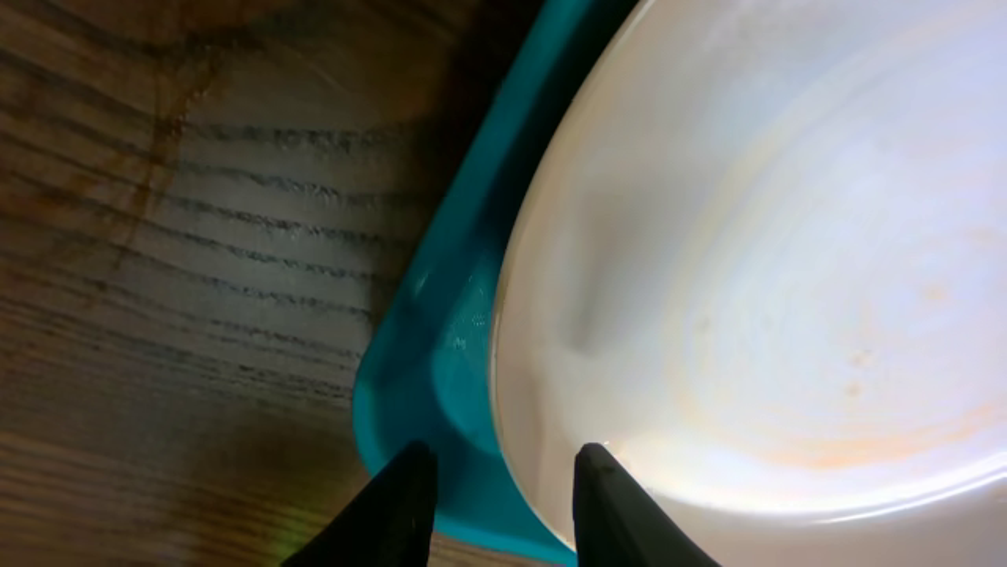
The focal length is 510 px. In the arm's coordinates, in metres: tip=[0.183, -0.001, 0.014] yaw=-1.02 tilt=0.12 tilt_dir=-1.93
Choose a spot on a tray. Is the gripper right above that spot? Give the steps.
Tray: pixel (420, 392)
Going straight down, the gripper lands at: (499, 442)
Offset right in the image: about -0.014 m
Offset up in the image: about 0.008 m
Image right, in the arm's axes = (cos(yaw), sin(yaw)) = (cos(-1.02), sin(-1.02)) = (0.523, -0.852)
Image up, in the arm's axes = (-sin(yaw), cos(yaw)) = (0.852, 0.523)
Move = offset right * image right + offset up * image up = -0.014 * (0.523, -0.852) + 0.008 * (0.852, 0.523) = (-0.001, 0.016) m
Target = tip + move = (0.183, -0.001) + (-0.001, 0.016) = (0.182, 0.015) m
Length of the move = sqrt((-0.001)^2 + 0.016^2) = 0.016 m
Lined up (within 0.02 m)? 0.016 < 0.02, so yes
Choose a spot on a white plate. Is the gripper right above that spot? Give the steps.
White plate: pixel (749, 322)
Going straight down, the gripper lands at: (499, 442)
Offset right in the image: about 0.049 m
Offset up in the image: about 0.021 m
Image right, in the arm's axes = (cos(yaw), sin(yaw)) = (cos(-1.02), sin(-1.02)) = (0.523, -0.852)
Image up, in the arm's axes = (-sin(yaw), cos(yaw)) = (0.852, 0.523)
Move = offset right * image right + offset up * image up = 0.049 * (0.523, -0.852) + 0.021 * (0.852, 0.523) = (0.044, -0.031) m
Target = tip + move = (0.183, -0.001) + (0.044, -0.031) = (0.227, -0.032) m
Length of the move = sqrt(0.044^2 + (-0.031)^2) = 0.054 m
Lined up (within 0.02 m)? 0.054 >= 0.02, so no
